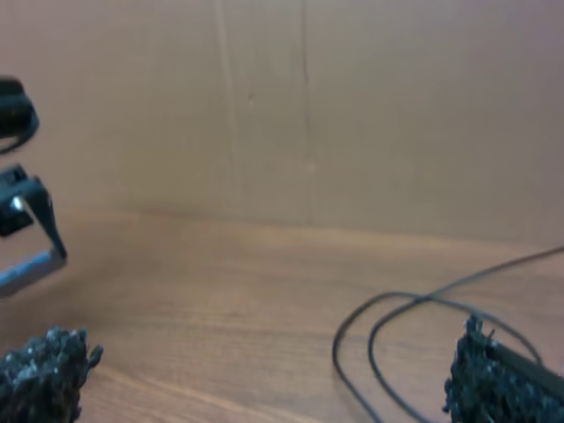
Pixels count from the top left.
- How far is the cardboard wall @ x=371, y=106 from where the picture was taken (mm)? No need to be exact.
= 589
- Which is the more distant of point x=174, y=255 and point x=277, y=373?
= point x=174, y=255
- Pick the farther one: point x=401, y=233 or point x=491, y=129.
= point x=401, y=233
- camera to point x=188, y=217 longer than camera to point x=76, y=347? Reply YES or NO.
= YES
- How far is the cardboard wall @ x=371, y=106 located from point x=188, y=217 (mm)? No need to be exact.
= 418
- Kindly provide the distance between point x=401, y=233 and point x=277, y=373. (in mm) No need to be exact.
= 343
- Let me know the depth of point x=483, y=219. (in mm) No need to be exact.
= 607
